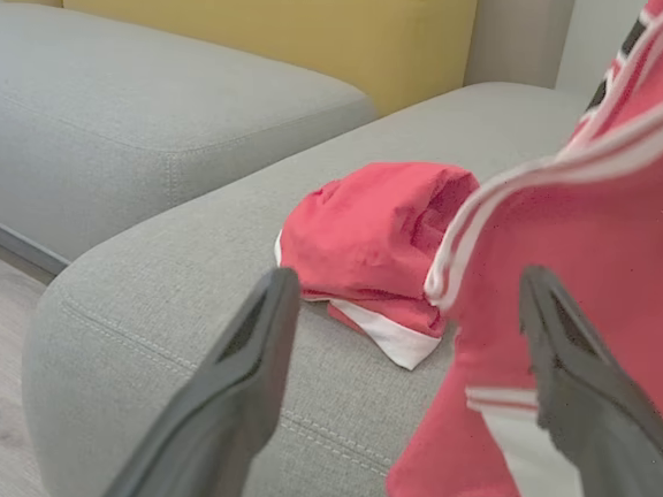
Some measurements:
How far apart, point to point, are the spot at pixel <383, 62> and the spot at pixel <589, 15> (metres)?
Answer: 0.584
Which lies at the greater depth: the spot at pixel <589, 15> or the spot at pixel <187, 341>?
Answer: spot at pixel <589, 15>
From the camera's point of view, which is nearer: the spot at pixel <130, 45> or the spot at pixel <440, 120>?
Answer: spot at pixel <440, 120>
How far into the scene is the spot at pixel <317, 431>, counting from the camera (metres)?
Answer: 0.382
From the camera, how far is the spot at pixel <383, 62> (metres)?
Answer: 1.125
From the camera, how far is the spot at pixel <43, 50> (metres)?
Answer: 1.079
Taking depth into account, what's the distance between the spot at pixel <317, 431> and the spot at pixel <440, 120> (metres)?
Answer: 0.648
